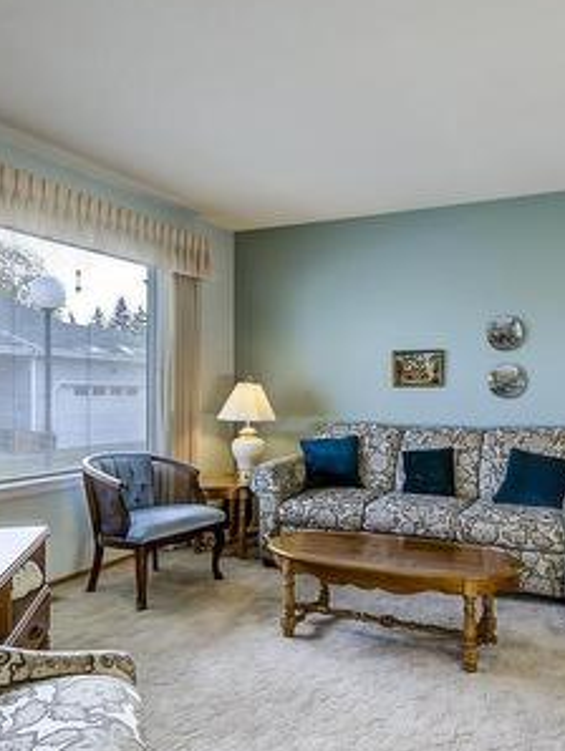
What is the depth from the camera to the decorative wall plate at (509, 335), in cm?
443.8
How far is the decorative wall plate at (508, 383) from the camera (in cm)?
444.1
